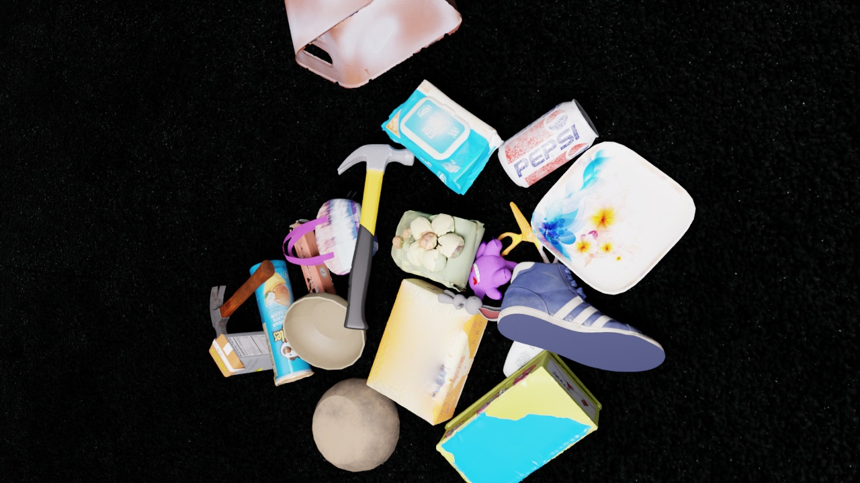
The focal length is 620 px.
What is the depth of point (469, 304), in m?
0.92
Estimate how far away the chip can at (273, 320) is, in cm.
117.1
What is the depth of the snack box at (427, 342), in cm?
100.7
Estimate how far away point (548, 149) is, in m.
0.89
